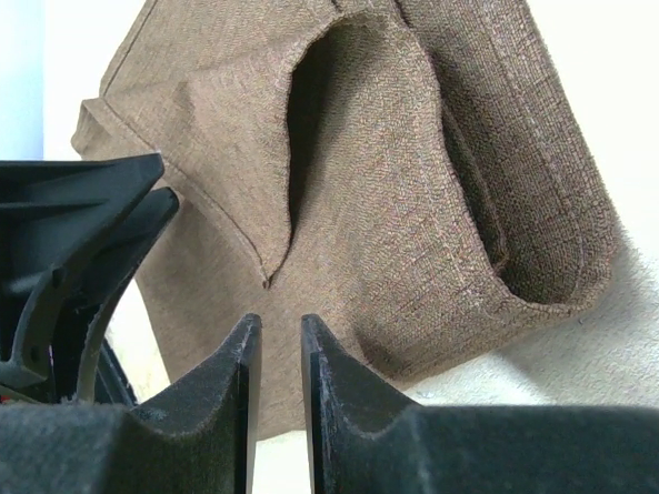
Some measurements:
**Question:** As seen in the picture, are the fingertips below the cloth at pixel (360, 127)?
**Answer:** Yes.

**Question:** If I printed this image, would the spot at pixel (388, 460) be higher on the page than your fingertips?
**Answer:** No.

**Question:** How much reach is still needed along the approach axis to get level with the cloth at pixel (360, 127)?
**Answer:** About 4.9 cm, forward only.

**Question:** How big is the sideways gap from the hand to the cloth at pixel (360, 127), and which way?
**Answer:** About 2.5 cm right.

